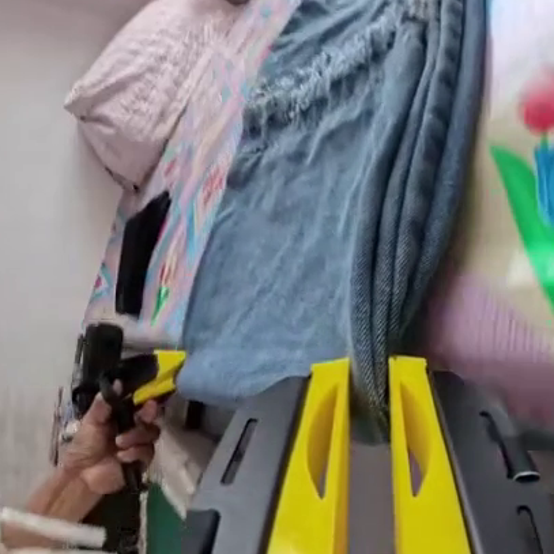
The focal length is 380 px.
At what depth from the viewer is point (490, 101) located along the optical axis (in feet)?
0.649

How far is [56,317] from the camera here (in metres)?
2.026

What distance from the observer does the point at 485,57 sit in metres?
0.213

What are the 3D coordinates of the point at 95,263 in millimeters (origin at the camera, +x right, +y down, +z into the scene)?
(-1028, -114, 2144)

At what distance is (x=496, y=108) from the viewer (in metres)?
0.192

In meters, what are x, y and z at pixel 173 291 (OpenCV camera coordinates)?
(-0.179, 0.021, 0.671)

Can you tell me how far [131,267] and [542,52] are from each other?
1006 millimetres

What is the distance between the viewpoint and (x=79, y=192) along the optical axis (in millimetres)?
2110

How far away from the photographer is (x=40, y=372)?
1.951 metres

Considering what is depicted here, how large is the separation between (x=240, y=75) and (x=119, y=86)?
109.9cm

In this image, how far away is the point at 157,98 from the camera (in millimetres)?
1747

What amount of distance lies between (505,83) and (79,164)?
2356 millimetres

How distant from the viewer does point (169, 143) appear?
1729mm

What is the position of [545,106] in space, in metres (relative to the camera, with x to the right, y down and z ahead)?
(0.131, -0.099, 0.164)

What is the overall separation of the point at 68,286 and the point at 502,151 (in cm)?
228.3

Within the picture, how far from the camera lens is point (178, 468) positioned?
1223 mm
